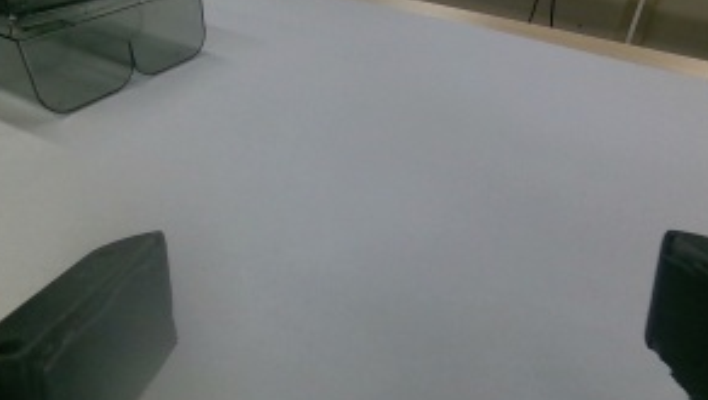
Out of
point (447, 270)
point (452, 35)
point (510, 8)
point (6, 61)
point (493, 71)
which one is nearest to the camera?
point (447, 270)

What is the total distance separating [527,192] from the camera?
0.237 meters

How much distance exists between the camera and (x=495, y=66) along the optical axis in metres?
0.348

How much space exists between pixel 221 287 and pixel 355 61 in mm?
211

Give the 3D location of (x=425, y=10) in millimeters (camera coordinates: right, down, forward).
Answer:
(70, -184, 519)

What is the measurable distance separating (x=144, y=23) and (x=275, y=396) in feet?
0.796

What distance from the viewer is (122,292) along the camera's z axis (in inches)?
2.96

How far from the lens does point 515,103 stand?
1.013 feet

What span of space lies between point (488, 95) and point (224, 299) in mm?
208

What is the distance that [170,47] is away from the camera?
32.8cm

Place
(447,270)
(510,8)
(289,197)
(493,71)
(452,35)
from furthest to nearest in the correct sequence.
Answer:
(510,8) → (452,35) → (493,71) → (289,197) → (447,270)

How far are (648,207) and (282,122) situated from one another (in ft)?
0.598

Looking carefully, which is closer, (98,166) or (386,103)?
(98,166)

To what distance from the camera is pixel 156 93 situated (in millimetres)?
307

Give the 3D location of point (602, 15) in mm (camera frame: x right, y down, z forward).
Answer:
(646, -478, 1366)

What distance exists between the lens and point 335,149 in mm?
263

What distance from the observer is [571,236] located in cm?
21.3

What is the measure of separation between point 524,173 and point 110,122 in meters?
0.212

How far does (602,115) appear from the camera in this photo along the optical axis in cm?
29.8

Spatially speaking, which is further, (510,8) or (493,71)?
(510,8)

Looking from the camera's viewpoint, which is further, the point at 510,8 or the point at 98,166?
the point at 510,8

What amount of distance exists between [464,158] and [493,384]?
128 mm

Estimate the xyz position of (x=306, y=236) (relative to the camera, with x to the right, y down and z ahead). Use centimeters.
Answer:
(-1.8, 1.4, 20.9)
